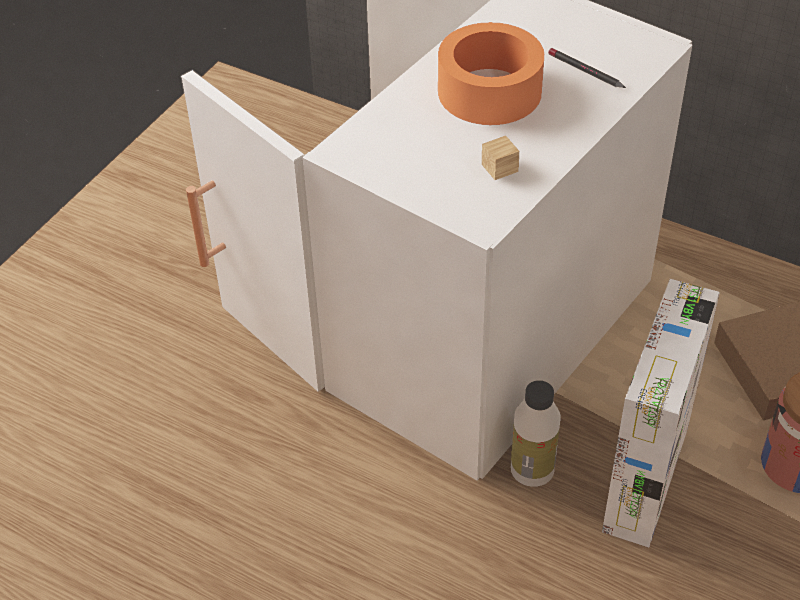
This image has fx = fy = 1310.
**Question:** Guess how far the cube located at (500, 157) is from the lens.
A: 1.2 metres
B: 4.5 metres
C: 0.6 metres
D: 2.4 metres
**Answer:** A

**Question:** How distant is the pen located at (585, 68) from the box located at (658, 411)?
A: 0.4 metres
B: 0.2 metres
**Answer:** A

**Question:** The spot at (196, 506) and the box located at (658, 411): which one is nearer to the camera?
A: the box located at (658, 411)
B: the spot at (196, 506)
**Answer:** A

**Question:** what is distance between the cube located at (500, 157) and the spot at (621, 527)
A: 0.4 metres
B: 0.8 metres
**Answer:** A

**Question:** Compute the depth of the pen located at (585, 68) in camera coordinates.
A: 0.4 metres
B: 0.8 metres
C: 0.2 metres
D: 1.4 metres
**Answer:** D

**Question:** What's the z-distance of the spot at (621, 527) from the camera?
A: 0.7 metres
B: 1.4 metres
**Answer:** B

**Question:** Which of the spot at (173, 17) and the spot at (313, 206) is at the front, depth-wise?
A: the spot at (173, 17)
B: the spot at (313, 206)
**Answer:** B

